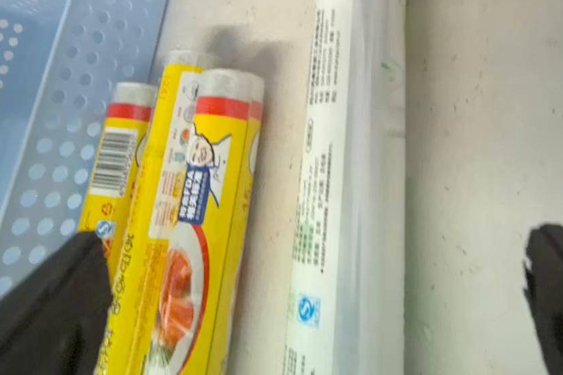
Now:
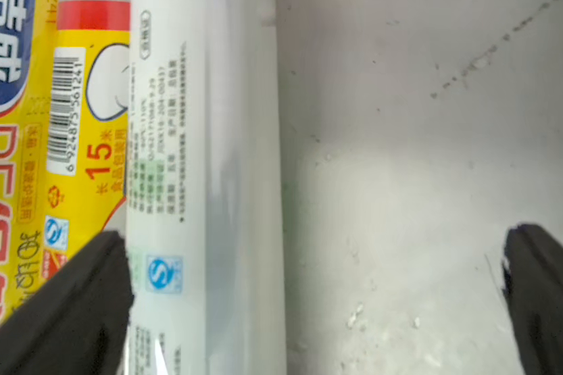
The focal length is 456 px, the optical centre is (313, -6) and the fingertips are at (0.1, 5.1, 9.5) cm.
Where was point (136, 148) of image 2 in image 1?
[299, 215]
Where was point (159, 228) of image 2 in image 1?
[308, 275]
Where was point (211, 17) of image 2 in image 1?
[352, 127]
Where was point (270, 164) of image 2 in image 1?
[395, 248]
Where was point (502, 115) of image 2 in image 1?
out of view
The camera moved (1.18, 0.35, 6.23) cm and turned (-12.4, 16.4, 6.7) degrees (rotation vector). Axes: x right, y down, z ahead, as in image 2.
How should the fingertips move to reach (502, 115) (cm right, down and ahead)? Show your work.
Same point in image 1: out of view, so can't triangulate
Estimated depth ≈ 14.3 cm
Right of the camera ≈ 5.9 cm
Down from the camera ≈ 3.5 cm
From the fingertips = (right, down, depth) - fingertips = (5.9, 3.5, 14.3) - (0.1, 5.1, 9.5) = (5.8, -1.6, 4.8) cm
Between the fingers? no
